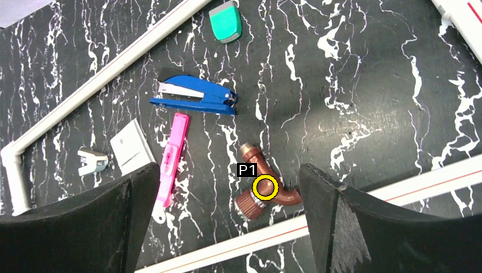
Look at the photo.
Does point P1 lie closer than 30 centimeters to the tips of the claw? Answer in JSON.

{"estimate": true}

